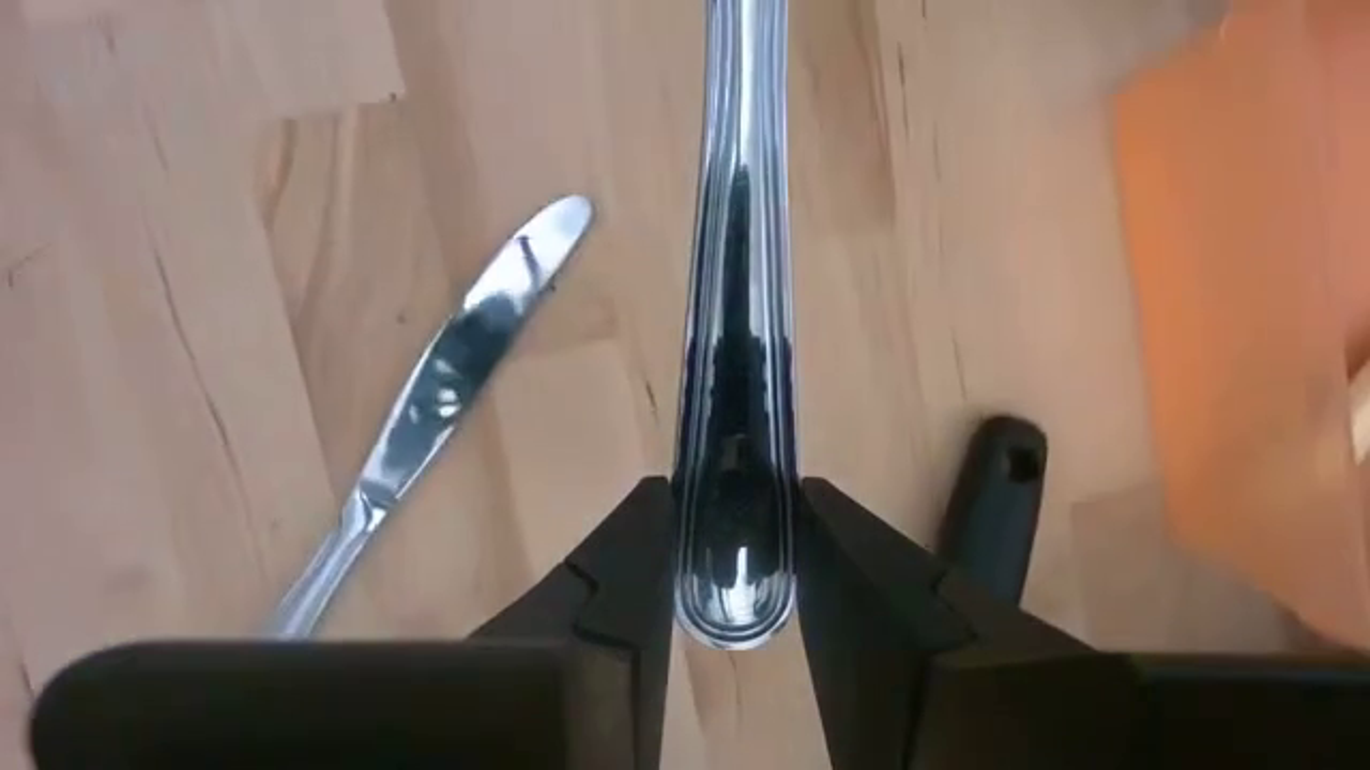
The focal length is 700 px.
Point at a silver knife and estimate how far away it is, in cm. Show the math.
Position in the image: (454, 371)
Endpoints: (399, 396), (450, 431)
Span in pixels = sqrt((450 - 399)**2 + (431 - 396)**2) = 62 px
Physical span ~ 1.8 cm
Distance from the camera = focal length * physical span / span in pixels = 700 * 1.8 / 62 = 20.3 cm
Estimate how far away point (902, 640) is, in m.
0.07
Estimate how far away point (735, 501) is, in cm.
10.3
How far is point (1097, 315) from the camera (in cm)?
23.2
